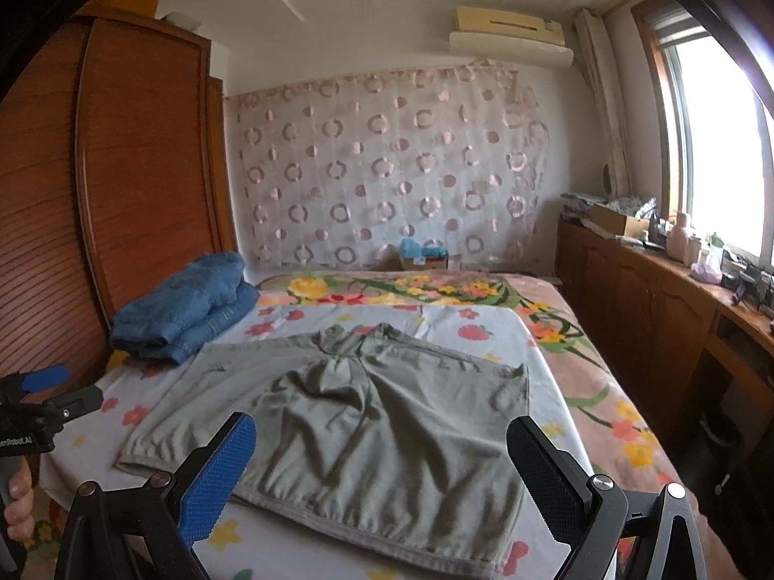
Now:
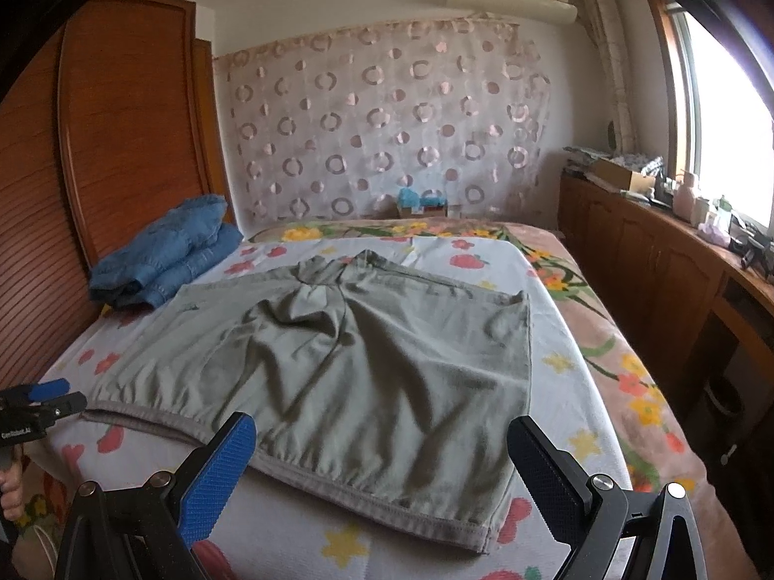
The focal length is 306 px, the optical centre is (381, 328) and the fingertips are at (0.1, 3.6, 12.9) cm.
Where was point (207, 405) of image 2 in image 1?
[251, 470]
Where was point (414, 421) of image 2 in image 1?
[435, 484]
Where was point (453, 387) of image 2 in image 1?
[466, 456]
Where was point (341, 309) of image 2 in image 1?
[365, 384]
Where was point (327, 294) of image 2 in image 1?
[351, 368]
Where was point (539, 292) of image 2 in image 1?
[538, 363]
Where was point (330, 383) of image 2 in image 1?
[362, 454]
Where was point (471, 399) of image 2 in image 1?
[480, 466]
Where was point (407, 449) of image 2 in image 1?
[431, 507]
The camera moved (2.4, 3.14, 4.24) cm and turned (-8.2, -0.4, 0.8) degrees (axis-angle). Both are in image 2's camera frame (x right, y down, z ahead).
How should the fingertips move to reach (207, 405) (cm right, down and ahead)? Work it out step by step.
In image 1: (251, 470)
Lens distortion: too large to triangulate
Depth by eye ~ 20.5 cm
Right of the camera ~ -13.5 cm
Down from the camera ~ 6.1 cm
Offset = (right, down, depth) - fingertips = (-13.5, 6.1, 20.5) - (0.1, 3.6, 12.9) = (-13.6, 2.5, 7.6) cm
Would the fingertips close on that exact spot? no
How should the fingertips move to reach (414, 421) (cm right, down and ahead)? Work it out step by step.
In image 1: (435, 484)
Lens distortion: too large to triangulate
Depth by eye ~ 18.4 cm
Right of the camera ~ 2.1 cm
Down from the camera ~ 5.8 cm
Offset = (right, down, depth) - fingertips = (2.1, 5.8, 18.4) - (0.1, 3.6, 12.9) = (2.0, 2.2, 5.5) cm
Would the fingertips close on that exact spot? no
